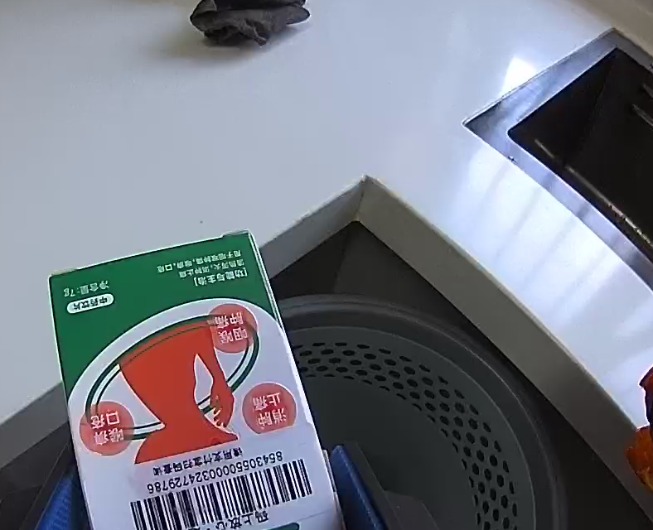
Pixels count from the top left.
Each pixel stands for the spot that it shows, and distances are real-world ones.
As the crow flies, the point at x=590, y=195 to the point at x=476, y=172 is 17.0 in.
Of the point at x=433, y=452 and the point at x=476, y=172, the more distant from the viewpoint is the point at x=433, y=452.
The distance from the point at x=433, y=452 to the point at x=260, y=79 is 11.8 in.
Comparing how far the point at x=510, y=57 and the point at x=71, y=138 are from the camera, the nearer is the point at x=71, y=138.
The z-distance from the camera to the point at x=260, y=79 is 12.6 in.
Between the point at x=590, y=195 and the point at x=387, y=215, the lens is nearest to the point at x=387, y=215.
